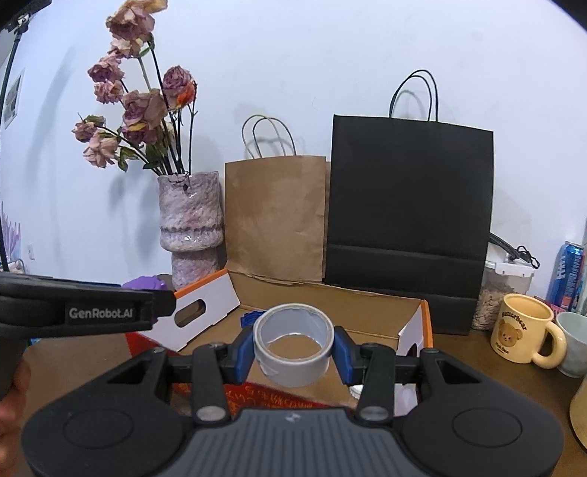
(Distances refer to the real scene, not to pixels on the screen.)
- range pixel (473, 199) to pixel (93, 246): 105.5 cm
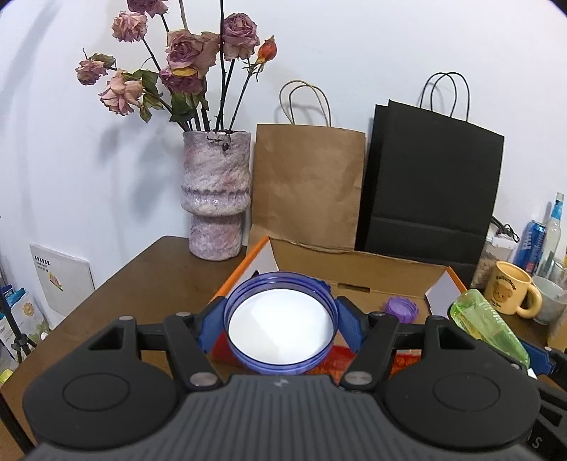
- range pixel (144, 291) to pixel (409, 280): 45.0 cm
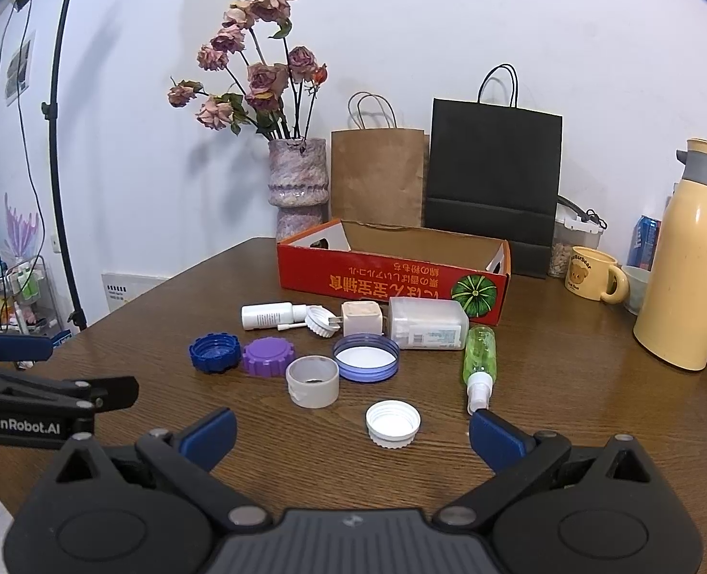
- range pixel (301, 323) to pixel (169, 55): 98.8 cm
